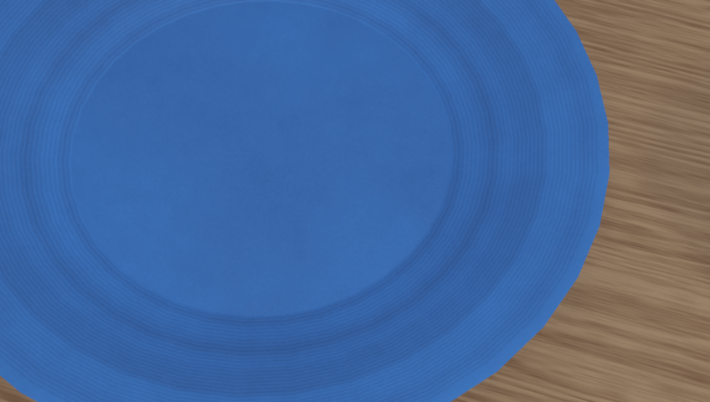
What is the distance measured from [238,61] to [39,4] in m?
0.063

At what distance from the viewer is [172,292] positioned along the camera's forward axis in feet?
0.834

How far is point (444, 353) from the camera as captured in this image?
23.3 cm

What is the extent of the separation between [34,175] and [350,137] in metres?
0.092

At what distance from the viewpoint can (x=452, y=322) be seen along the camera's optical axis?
241 millimetres

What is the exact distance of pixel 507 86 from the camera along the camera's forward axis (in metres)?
0.284

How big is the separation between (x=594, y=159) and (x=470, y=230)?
0.130 ft

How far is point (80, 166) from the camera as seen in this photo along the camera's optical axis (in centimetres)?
27.4

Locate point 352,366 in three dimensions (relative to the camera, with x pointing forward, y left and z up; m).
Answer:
(0.235, 0.001, -0.041)

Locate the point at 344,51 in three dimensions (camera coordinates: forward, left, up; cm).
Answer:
(29.9, 0.3, 4.8)

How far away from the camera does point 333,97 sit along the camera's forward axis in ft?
0.950

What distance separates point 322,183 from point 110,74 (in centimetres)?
7.7

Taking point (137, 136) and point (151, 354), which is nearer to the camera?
point (151, 354)

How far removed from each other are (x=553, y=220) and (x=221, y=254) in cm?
9.2

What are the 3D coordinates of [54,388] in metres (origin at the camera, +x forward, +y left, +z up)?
(0.222, 0.071, -0.044)

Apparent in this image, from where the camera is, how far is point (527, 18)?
0.951ft

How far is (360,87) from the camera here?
0.958 ft

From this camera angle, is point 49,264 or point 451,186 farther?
point 451,186

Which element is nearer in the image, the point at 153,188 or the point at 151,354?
the point at 151,354

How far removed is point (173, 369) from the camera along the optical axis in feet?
0.767

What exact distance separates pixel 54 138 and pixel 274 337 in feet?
0.300
